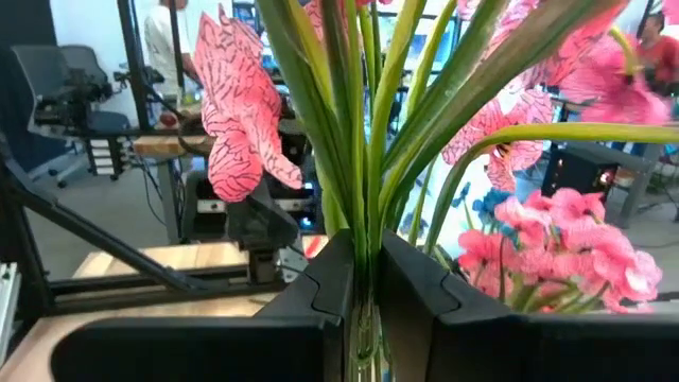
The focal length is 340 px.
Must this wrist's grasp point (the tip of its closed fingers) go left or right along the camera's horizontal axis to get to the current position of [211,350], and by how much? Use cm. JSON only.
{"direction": "left", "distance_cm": 2.3}

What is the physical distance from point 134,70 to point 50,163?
2.407 metres

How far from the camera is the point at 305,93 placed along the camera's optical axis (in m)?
0.089

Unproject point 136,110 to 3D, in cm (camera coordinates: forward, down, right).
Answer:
(172.5, -38.4, -101.4)

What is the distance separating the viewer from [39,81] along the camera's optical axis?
2839 millimetres

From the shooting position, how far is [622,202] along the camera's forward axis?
9.350 feet

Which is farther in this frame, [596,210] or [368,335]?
[596,210]

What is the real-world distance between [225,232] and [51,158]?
385.8 cm

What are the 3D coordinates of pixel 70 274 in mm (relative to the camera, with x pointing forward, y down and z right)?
(626, 160, -490)

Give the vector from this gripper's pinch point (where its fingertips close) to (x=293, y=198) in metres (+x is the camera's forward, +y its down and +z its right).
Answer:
(0.245, -0.007, -0.056)

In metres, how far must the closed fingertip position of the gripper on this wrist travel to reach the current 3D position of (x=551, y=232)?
0.142

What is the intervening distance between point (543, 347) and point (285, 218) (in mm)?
261

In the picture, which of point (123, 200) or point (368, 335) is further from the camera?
point (123, 200)

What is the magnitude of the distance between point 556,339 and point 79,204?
3173 millimetres

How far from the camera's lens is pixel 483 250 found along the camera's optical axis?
7.99 inches

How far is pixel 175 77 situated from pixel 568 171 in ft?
10.522

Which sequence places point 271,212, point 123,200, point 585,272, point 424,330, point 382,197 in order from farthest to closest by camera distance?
point 123,200 → point 271,212 → point 585,272 → point 382,197 → point 424,330

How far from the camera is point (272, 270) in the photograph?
62.2 centimetres

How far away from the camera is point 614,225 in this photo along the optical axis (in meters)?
2.690

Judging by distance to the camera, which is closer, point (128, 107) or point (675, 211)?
point (128, 107)

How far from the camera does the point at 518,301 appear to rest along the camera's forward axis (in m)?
0.206

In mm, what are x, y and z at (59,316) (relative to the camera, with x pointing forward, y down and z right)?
(553, 210, -450)

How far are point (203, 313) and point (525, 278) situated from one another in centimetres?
52.6

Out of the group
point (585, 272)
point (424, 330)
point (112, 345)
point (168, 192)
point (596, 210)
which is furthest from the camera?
point (168, 192)

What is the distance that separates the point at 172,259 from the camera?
27.60 inches

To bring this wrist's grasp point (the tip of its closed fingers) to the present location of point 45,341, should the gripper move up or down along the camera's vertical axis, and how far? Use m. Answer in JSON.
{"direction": "down", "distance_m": 0.210}

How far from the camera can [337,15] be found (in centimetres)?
8.3
